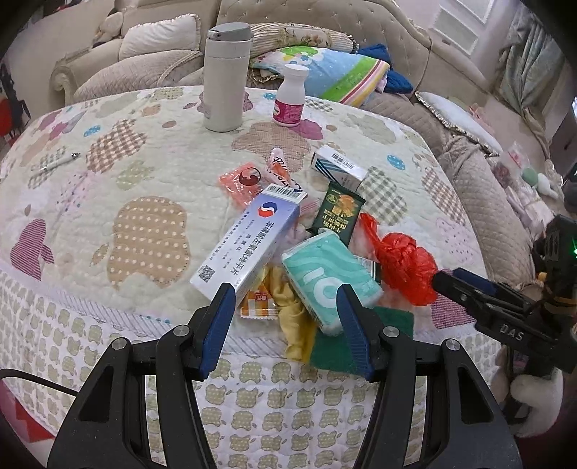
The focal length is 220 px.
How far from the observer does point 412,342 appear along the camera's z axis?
0.07 metres

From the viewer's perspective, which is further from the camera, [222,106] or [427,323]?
[222,106]

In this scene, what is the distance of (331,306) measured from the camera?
0.15m

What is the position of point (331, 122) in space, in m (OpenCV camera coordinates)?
(0.090, -0.219, 0.385)

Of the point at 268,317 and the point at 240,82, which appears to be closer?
the point at 268,317

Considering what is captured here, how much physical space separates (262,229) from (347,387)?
6.37 inches

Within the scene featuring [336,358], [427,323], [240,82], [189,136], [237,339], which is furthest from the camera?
[189,136]

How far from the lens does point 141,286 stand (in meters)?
0.17

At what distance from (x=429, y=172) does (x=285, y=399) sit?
1.510 feet

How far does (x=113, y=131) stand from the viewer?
0.28 meters

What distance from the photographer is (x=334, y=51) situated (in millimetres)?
763

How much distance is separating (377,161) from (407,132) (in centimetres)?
23.3

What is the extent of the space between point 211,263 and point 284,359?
10.3cm

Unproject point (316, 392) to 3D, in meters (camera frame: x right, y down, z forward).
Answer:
(0.026, 0.134, 0.155)

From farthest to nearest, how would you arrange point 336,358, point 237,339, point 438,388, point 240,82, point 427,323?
1. point 240,82
2. point 427,323
3. point 237,339
4. point 336,358
5. point 438,388

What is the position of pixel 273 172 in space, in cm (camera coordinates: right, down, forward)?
(-1.4, -7.0, 24.0)

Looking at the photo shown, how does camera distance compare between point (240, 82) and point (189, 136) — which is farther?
point (189, 136)

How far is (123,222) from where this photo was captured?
20.2cm

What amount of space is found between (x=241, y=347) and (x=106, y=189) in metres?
0.26

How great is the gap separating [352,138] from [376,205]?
0.519 ft

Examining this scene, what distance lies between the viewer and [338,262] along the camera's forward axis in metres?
0.17

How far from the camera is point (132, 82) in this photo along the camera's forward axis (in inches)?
27.27

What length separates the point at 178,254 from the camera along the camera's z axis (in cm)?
19.9
